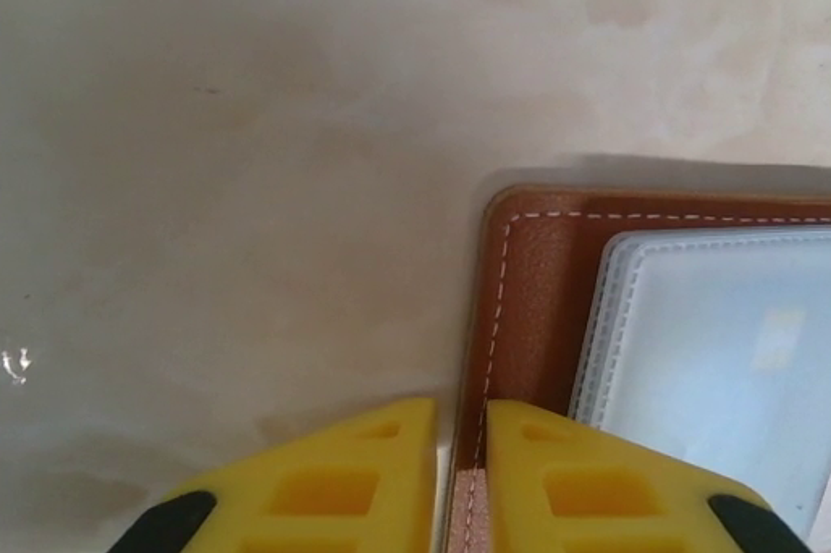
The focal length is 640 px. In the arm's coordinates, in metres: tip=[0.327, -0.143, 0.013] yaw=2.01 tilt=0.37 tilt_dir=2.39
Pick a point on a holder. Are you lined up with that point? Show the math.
Holder: pixel (540, 272)
Going straight down, the gripper lands at: (461, 428)
Gap right in the image ≈ 0.011 m
Gap up in the image ≈ 0.025 m
Image right, in the arm's axes = (cos(yaw), sin(yaw)) = (cos(2.01), sin(2.01)) = (-0.425, 0.905)
Image up, in the arm's axes = (-sin(yaw), cos(yaw)) = (-0.905, -0.425)
Move = gap right × image right + gap up × image up = 0.011 × (-0.425, 0.905) + 0.025 × (-0.905, -0.425) = (-0.027, -0.001) m
Target = tip + move = (0.327, -0.143) + (-0.027, -0.001) = (0.300, -0.144) m
Distance to move = √((-0.027)² + (-0.001)²) = 0.027 m
Lined up (within 0.02 m)? 0.027 ≥ 0.02, so no
